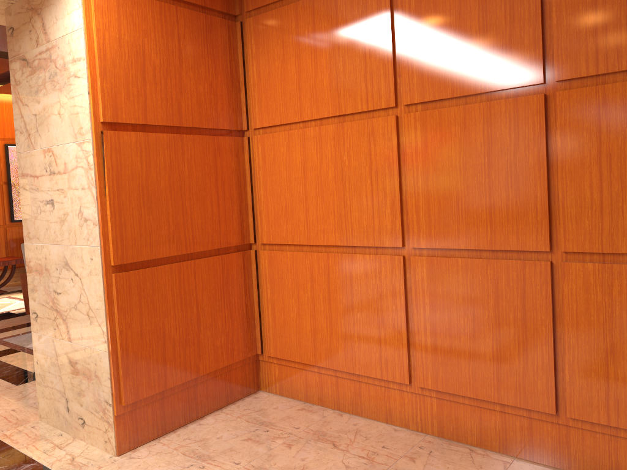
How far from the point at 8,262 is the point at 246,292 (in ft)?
22.9

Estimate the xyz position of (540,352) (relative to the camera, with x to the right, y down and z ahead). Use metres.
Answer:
(1.11, 0.68, 2.66)

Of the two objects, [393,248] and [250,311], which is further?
[250,311]

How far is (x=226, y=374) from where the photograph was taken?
3720 mm

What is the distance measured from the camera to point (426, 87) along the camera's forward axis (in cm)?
293

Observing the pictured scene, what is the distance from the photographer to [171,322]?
131 inches

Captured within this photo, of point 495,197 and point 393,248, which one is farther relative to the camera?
point 393,248

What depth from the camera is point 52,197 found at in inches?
130

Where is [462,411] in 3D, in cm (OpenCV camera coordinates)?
(82, 109, 297)

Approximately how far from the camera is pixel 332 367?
348 cm

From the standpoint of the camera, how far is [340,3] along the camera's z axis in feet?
10.6

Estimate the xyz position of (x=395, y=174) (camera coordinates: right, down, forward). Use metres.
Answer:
(0.47, -0.22, 3.09)

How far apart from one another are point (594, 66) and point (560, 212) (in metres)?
0.67

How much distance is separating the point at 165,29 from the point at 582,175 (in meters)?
2.49

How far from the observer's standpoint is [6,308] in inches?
301

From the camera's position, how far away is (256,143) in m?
3.75

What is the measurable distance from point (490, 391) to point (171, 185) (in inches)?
85.4

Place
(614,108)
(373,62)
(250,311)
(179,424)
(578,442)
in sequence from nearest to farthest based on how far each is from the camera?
(614,108) < (578,442) < (373,62) < (179,424) < (250,311)

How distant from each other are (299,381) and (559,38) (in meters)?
2.61

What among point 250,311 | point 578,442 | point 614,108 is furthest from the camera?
point 250,311

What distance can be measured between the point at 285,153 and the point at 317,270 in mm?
800

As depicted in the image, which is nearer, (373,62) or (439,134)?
(439,134)

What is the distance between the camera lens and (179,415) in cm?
341
